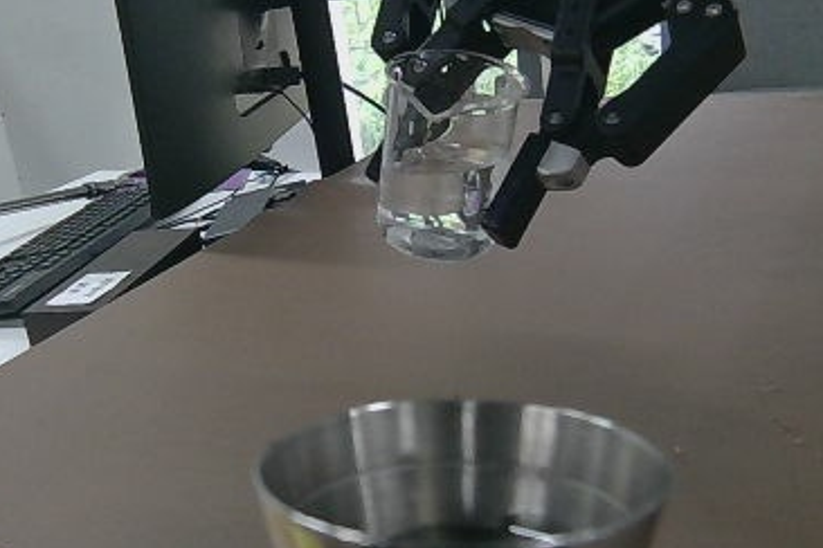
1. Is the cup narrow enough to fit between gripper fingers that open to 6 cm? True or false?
true
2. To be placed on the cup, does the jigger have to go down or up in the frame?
up
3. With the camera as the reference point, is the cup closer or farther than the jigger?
farther
